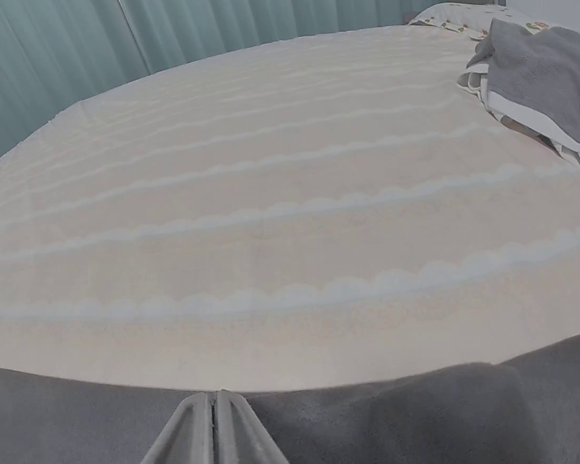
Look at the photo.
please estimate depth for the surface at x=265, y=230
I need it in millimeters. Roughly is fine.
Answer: 193
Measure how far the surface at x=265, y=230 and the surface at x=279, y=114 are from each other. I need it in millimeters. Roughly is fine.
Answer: 217
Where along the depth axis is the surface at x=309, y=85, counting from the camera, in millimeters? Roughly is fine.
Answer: 436
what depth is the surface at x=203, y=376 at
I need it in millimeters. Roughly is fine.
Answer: 120
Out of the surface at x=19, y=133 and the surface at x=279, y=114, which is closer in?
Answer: surface at x=279, y=114
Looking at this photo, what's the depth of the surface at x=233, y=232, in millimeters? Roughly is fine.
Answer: 194
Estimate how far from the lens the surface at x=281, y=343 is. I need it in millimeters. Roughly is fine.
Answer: 132
